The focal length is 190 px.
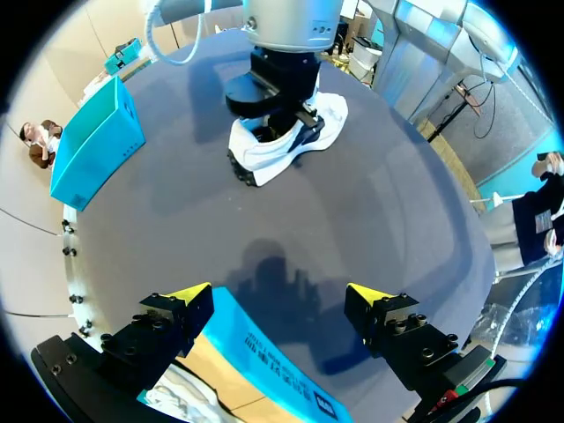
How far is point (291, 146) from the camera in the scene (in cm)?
29.7

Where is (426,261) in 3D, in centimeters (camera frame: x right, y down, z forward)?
(31.5, 9.8, 30.2)

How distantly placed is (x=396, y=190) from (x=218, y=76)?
1.957 feet

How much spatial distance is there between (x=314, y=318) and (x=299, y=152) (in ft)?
0.985

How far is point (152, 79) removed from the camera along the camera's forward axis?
1.529 ft

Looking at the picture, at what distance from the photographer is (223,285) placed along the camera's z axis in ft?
0.930

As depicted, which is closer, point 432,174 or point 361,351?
point 361,351

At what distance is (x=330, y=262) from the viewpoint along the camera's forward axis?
300 mm

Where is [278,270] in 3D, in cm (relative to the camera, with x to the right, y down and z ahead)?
(-0.3, 9.0, 29.4)

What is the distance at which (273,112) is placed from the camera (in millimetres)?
203

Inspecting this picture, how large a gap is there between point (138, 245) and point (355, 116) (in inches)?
22.85

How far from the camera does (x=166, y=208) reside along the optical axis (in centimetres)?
31.8

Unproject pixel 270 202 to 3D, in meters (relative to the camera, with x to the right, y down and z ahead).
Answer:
(-0.019, -0.023, 0.326)

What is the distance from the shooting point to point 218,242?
11.95 inches

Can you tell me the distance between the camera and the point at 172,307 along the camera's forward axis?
0.064m

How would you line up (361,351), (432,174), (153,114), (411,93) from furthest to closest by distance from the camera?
(411,93) → (153,114) → (432,174) → (361,351)

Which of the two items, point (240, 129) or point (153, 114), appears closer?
point (240, 129)

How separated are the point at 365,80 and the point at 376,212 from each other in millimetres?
2045

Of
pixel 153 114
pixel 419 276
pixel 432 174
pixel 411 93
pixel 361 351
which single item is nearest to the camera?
pixel 361 351

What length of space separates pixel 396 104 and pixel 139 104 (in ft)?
3.465

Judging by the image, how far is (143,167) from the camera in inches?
13.54

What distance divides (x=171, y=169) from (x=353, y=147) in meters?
0.399

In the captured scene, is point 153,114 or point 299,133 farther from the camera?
point 153,114
